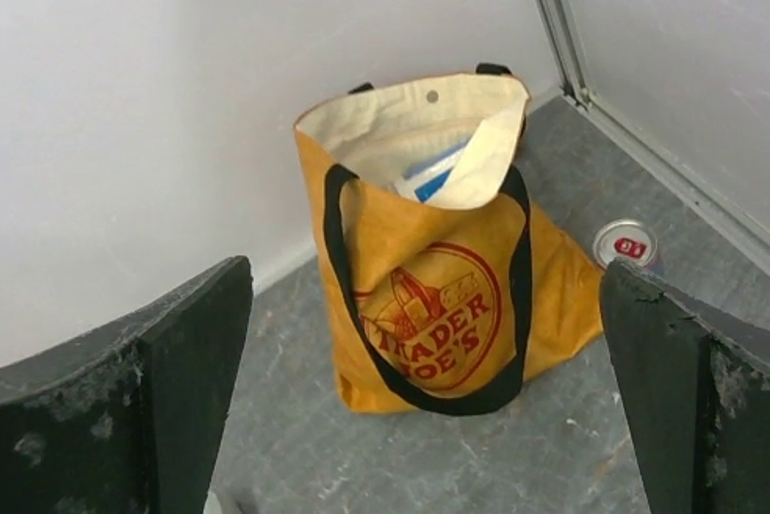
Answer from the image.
Relative to my gripper, is the black strap @ [503, 387] on the left or the right?
right

what is distance of the lid to the camera
around 0.506 meters

How much more forward travel do the fingers need to be level with the black strap @ [503, 387]?
around 0.139 meters

Relative to where the hand is now, is the lid left or right?
right

